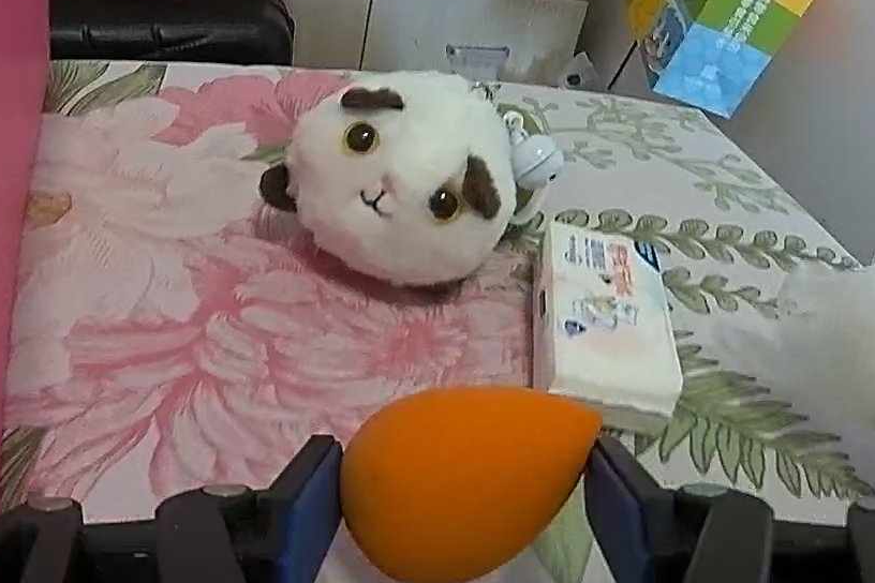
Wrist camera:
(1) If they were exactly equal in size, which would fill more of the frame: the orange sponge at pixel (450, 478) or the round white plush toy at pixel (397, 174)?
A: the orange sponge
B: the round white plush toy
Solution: A
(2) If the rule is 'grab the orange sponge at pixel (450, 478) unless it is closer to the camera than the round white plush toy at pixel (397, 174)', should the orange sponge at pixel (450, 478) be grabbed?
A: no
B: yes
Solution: A
